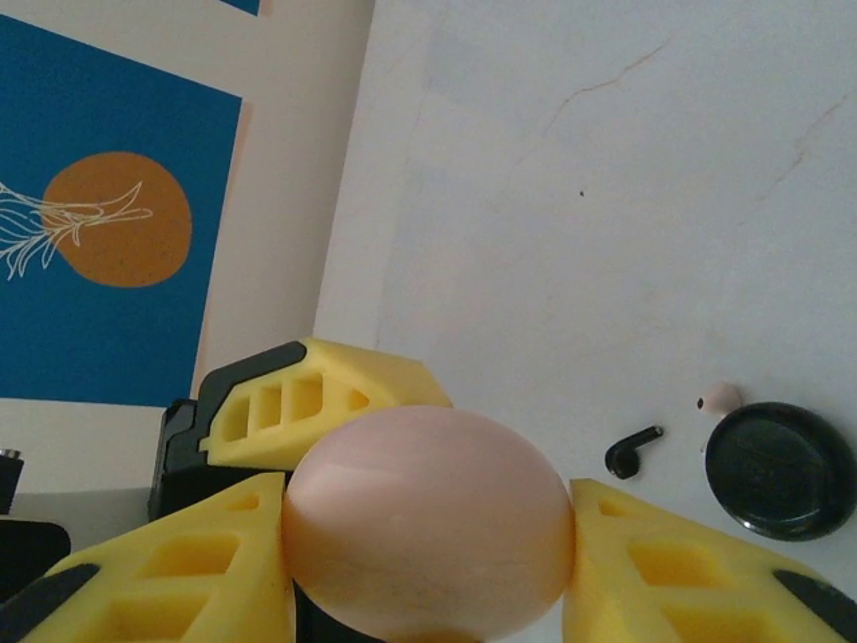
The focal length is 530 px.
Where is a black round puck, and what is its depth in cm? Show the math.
Position in the image: (781, 470)
Opposite edges: (780, 402), (780, 539)
Size in the image = 539 - 402 = 137 px
Actual size ~ 4.8 cm
Distance = focal length * actual size / size in the image = 530 * 4.8 / 137 = 18.6 cm
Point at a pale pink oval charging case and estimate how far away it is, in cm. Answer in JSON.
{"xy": [426, 523], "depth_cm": 7.6}
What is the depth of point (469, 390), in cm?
38.1
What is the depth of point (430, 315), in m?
0.441
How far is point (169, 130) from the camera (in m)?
0.645
